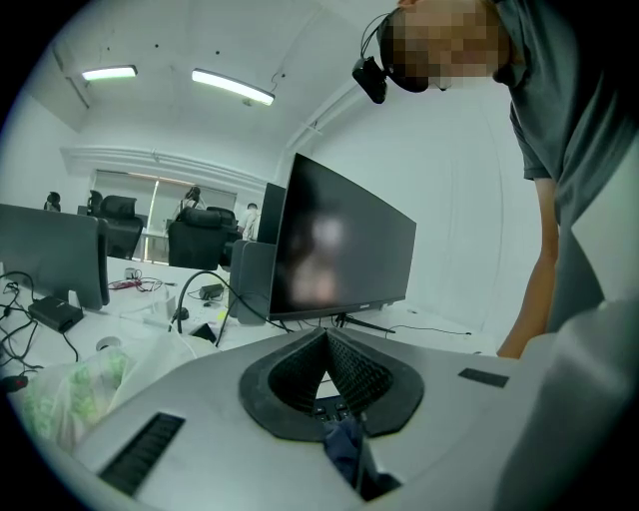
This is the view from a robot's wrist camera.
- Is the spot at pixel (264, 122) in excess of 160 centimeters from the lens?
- yes
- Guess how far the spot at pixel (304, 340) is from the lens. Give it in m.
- The camera is separated from the spot at pixel (304, 340) by 0.086 meters.
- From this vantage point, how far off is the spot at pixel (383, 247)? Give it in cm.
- The spot at pixel (383, 247) lies at roughly 48.4 centimeters from the camera.
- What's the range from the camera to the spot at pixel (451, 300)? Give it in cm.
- In camera coordinates, the spot at pixel (451, 300) has a depth of 69.4 centimeters.
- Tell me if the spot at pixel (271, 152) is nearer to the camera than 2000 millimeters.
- no
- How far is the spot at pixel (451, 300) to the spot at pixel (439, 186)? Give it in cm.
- A straight line from the spot at pixel (451, 300) to the spot at pixel (439, 186) would be 74.6 centimeters long.
